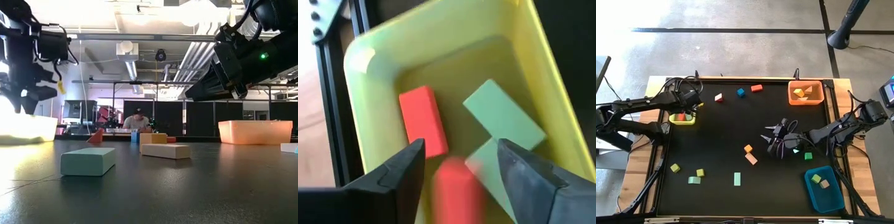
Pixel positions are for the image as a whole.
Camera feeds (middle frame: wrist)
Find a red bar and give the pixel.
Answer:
(457, 189)

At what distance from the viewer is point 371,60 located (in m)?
0.155

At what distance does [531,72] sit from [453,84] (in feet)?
0.224

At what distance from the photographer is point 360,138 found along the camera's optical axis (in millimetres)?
138

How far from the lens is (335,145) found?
0.692 feet

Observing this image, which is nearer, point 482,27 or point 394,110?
point 482,27

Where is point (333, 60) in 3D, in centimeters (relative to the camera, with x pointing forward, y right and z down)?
(22.3, -12.8, -5.7)

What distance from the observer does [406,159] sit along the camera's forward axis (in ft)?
0.251

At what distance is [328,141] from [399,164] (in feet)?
0.652

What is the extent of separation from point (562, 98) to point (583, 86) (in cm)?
7.8

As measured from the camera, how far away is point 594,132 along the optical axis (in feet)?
0.501

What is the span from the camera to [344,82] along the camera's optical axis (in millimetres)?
223

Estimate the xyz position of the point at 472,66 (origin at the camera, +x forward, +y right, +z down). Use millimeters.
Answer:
(183, 23, -41)

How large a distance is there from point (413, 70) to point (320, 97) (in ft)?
0.424

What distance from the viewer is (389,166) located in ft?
0.235

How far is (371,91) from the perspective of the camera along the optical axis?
15.9 cm

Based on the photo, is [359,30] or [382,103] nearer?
[382,103]
